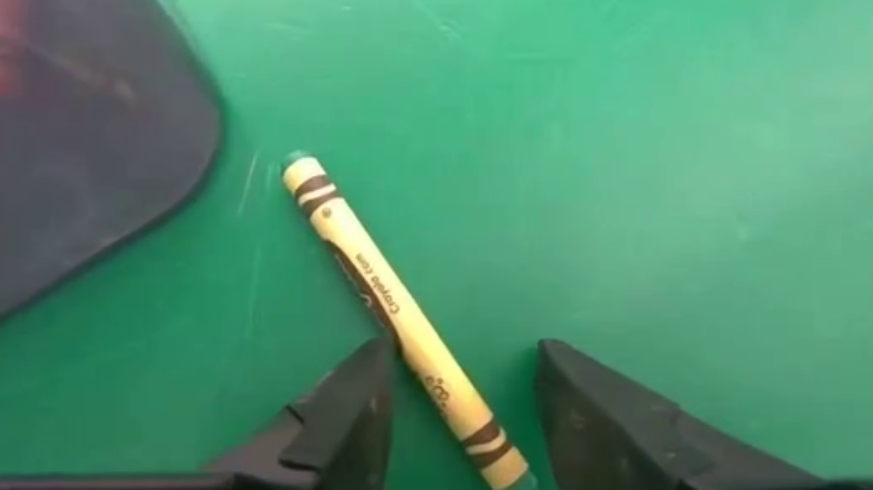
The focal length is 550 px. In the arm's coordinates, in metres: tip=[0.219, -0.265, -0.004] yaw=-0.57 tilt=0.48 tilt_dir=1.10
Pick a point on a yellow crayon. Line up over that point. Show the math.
Yellow crayon: pixel (397, 324)
Where the gripper would land: (466, 363)
Gap right in the image: about -0.014 m
Gap up in the image: about 0.007 m
Image right, in the arm's axes = (cos(yaw), sin(yaw)) = (cos(-0.57), sin(-0.57)) = (0.842, -0.540)
Image up, in the arm's axes = (-sin(yaw), cos(yaw)) = (0.540, 0.842)
Move = gap right * image right + gap up * image up = -0.014 * (0.842, -0.540) + 0.007 * (0.540, 0.842) = (-0.008, 0.013) m
New position = tip + move = (0.219, -0.265) + (-0.008, 0.013) = (0.211, -0.252) m
Length of the move = sqrt((-0.008)^2 + 0.013^2) = 0.015 m
Already lined up (within 0.02 m)? 0.015 < 0.02, so yes
